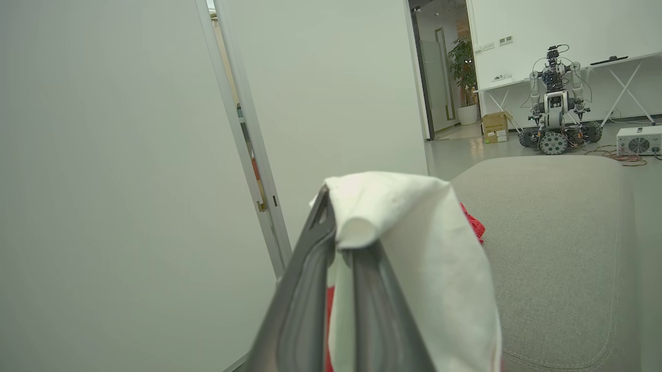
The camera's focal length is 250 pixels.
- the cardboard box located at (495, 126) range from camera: 3.08 m
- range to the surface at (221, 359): 0.70 m
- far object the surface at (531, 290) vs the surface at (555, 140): The surface at (555, 140)
